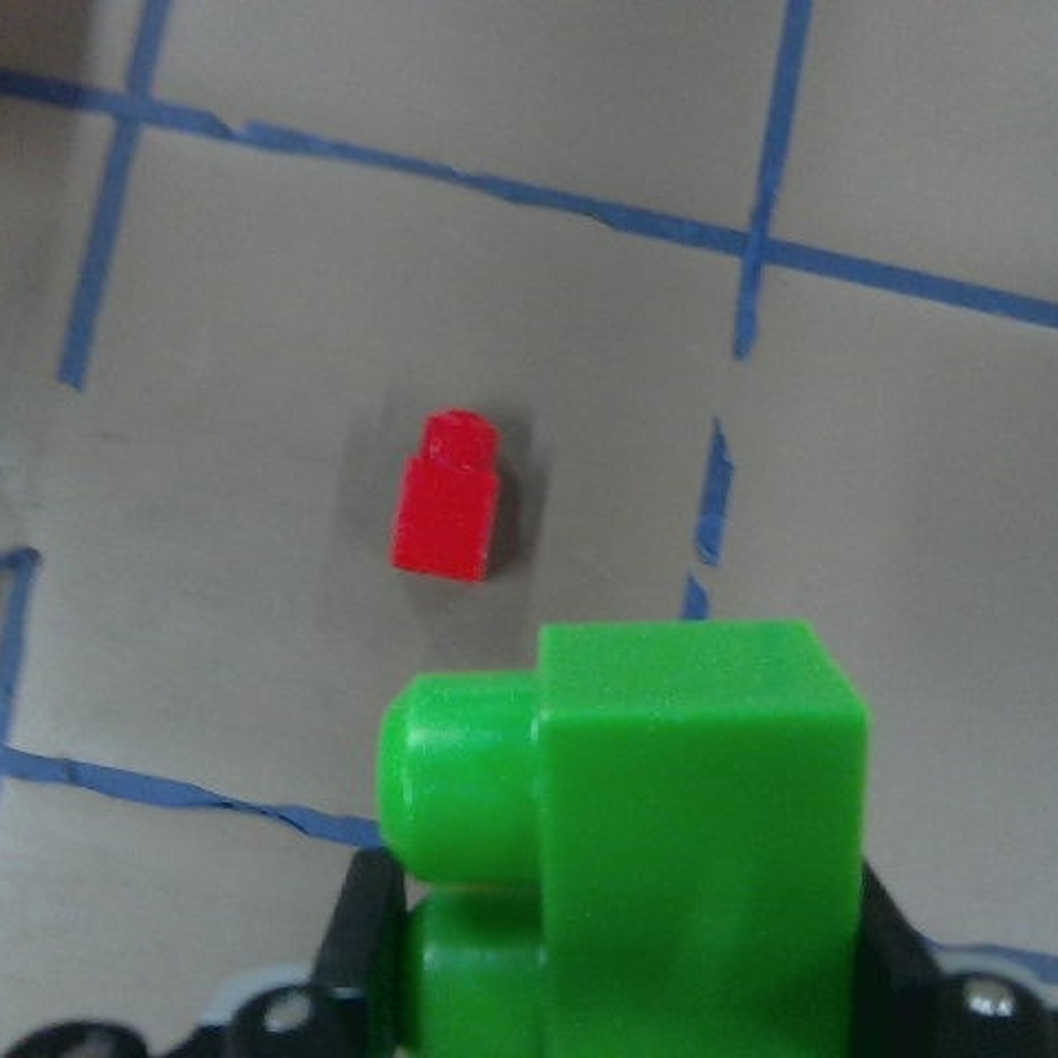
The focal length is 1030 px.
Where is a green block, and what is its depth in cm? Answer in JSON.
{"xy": [651, 792], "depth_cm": 11.5}
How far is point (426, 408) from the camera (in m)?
0.376
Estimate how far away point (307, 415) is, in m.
0.374
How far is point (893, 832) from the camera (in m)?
0.375
